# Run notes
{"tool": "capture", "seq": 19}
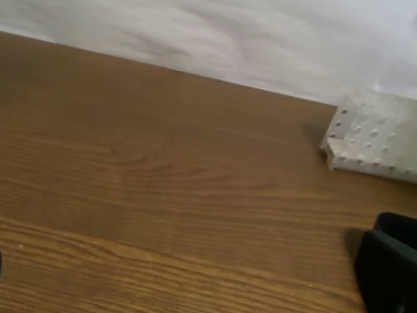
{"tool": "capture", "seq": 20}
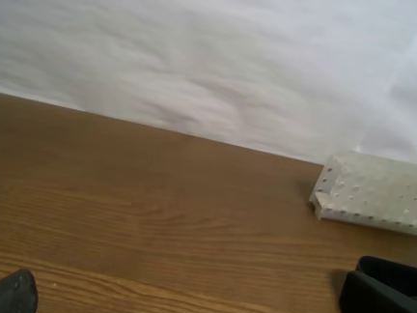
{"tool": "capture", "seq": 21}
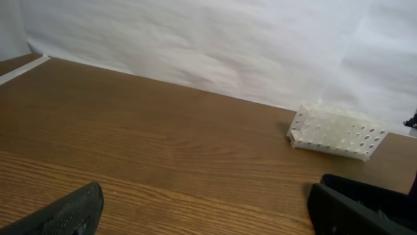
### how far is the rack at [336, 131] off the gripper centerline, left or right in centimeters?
right by 25.7 centimetres

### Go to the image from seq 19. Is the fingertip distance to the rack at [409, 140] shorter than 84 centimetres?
yes

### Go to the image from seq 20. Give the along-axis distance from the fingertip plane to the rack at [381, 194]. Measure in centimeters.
33.0 centimetres

